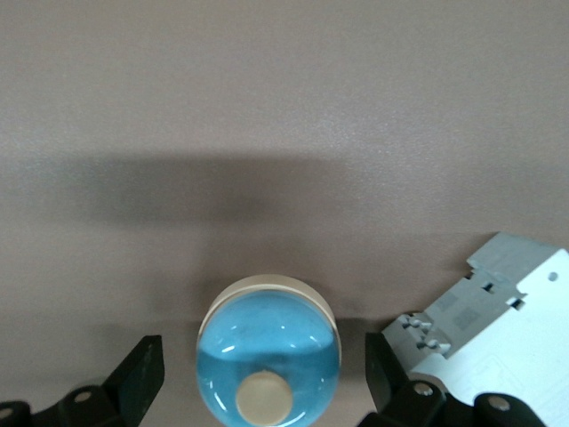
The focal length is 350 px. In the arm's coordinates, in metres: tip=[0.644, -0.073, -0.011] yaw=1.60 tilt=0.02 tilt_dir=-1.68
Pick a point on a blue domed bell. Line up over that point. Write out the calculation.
Blue domed bell: at (268, 357)
Where the gripper would land: (263, 340)
Offset right in the image ≈ 0.004 m
Offset up in the image ≈ 0.013 m, after correcting for the viewing angle (in raw pixels, the point is below the landing spot)
Image right, in the arm's axes = (cos(yaw), sin(yaw)) = (cos(1.60), sin(1.60)) = (-0.029, 1.000)
Image up, in the arm's axes = (-sin(yaw), cos(yaw)) = (-1.000, -0.029)
Move = offset right × image right + offset up × image up = 0.004 × (-0.029, 1.000) + 0.013 × (-1.000, -0.029) = (-0.013, 0.004) m
Goal = tip + move = (0.644, -0.073) + (-0.013, 0.004) = (0.631, -0.069) m
Length of the move = √((-0.013)² + 0.004²) = 0.014 m
Lined up before moving (within 0.02 m)? 0.014 < 0.02, so yes
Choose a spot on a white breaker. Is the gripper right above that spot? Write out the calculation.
White breaker: at (498, 321)
Where the gripper would land: (263, 340)
Offset right in the image ≈ 0.086 m
Offset up in the image ≈ 0.026 m
Image right, in the arm's axes = (cos(yaw), sin(yaw)) = (cos(1.60), sin(1.60)) = (-0.029, 1.000)
Image up, in the arm's axes = (-sin(yaw), cos(yaw)) = (-1.000, -0.029)
Move = offset right × image right + offset up × image up = 0.086 × (-0.029, 1.000) + 0.026 × (-1.000, -0.029) = (-0.028, 0.085) m
Goal = tip + move = (0.644, -0.073) + (-0.028, 0.085) = (0.616, 0.012) m
Length of the move = √((-0.028)² + 0.085²) = 0.089 m
Lined up (within 0.02 m)? 0.089 ≥ 0.02, so no
